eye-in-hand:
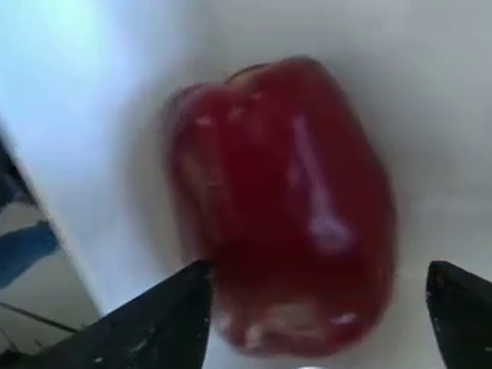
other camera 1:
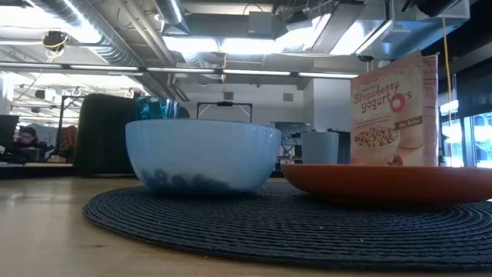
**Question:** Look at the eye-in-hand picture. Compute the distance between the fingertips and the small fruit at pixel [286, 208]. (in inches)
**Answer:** 0.7

